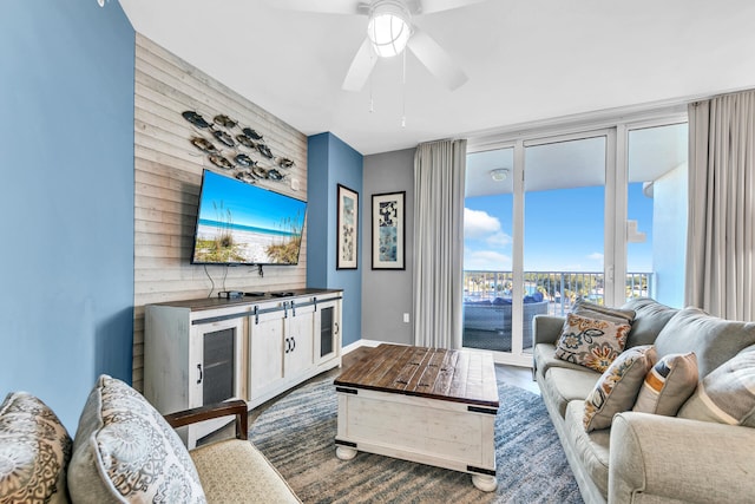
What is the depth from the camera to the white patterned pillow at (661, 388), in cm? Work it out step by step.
Edges: (632, 410), (694, 354)
Physical span across the view ≈ 29.2 cm
Apparent span = √((694 - 632)² + (410 - 354)²) = 84 px
Focal length ≈ 320 px
Distance = focal length · physical span / apparent span = 320 · 29.2 / 84 = 111.2 cm
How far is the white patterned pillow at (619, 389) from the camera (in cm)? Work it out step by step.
Edges: (647, 345), (589, 432)
Physical span across the view ≈ 41.9 cm
Apparent span = √((647 - 589)² + (432 - 345)²) = 105 px
Distance = focal length · physical span / apparent span = 320 · 41.9 / 105 = 127.7 cm
